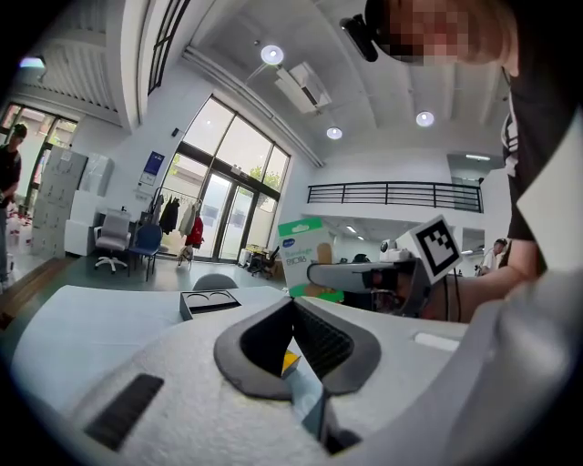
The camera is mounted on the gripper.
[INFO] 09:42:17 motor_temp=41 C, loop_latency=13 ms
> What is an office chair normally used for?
It is used for sitting on, usually at a desk.
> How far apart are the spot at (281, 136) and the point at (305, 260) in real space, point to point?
about 18.0 ft
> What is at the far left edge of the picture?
A person in a dark top is standing there.
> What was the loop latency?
13 ms
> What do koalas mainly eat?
Koalas mainly eat eucalyptus leaves.
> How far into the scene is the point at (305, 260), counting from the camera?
about 0.6 ft
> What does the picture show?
A fisheye view from a gripper over a white table in a bright, high-ceilinged room, with a person on the right and a green and white box ahead.
